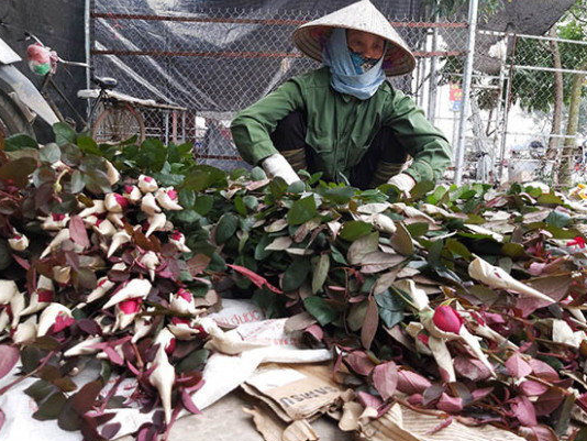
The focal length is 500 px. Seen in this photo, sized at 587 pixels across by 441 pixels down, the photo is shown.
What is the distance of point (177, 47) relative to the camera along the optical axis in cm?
487

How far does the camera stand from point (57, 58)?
3.58 meters

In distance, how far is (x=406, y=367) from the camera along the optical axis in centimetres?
83

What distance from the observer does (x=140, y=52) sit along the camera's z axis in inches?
167

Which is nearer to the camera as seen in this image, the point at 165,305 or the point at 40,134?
the point at 165,305

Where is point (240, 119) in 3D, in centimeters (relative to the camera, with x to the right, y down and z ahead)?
(-21, -40, 199)

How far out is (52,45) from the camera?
159 inches

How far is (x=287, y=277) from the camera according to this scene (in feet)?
3.33

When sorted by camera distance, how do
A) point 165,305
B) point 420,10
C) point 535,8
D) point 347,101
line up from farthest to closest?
point 535,8
point 420,10
point 347,101
point 165,305

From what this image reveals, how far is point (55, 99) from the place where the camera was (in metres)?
4.06

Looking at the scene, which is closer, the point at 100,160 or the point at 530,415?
the point at 530,415

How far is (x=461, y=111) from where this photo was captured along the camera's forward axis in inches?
148

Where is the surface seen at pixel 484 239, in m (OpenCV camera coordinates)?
(0.40, 0.04, 1.05)

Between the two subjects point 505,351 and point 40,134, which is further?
point 40,134

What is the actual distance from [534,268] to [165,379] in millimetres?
725

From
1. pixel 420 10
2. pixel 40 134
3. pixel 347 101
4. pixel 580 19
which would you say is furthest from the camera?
pixel 580 19

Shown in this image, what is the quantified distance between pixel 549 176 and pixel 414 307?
25.2ft

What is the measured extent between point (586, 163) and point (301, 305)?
9.75 metres

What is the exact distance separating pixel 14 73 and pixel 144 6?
2824 millimetres

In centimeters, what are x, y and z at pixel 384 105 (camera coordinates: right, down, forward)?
(40, -51, 222)

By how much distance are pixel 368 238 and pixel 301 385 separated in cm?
30

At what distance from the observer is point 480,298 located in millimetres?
911

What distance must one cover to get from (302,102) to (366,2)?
51 centimetres
